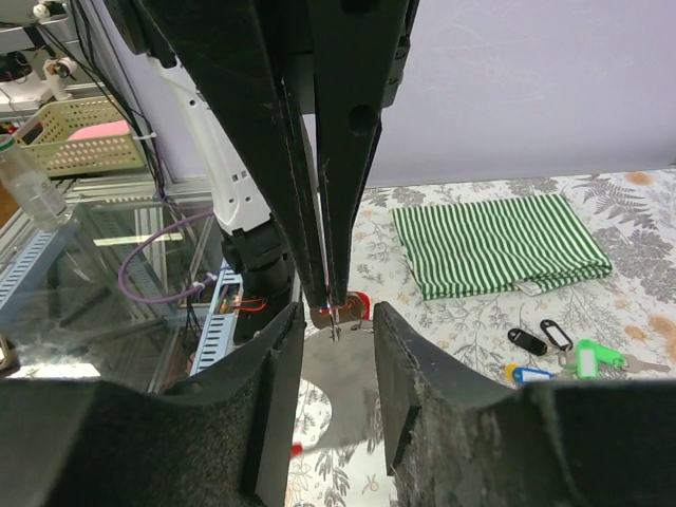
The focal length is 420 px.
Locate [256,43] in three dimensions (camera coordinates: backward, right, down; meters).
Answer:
(-0.087, -0.018, -0.046)

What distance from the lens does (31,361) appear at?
0.554 m

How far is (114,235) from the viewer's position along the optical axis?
73.9 centimetres

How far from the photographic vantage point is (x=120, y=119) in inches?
39.87

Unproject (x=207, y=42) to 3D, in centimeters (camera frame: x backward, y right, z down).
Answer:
(-8.7, -2.8, -4.5)

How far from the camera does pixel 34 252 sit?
2.335 feet

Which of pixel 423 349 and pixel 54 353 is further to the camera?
pixel 54 353

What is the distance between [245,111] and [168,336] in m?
0.529

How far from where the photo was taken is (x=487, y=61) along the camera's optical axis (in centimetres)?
66.8

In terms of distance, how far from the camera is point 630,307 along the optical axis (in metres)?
0.530

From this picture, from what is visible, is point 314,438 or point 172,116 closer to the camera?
point 314,438

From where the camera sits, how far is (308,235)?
0.447 feet

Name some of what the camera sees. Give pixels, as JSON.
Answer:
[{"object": "flat silvery key", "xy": [342, 380]}]

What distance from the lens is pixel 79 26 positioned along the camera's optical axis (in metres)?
0.613

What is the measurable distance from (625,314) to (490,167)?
384 millimetres

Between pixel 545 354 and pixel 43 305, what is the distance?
717 millimetres

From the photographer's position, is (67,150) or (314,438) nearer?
(314,438)

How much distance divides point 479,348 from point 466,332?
0.026 meters
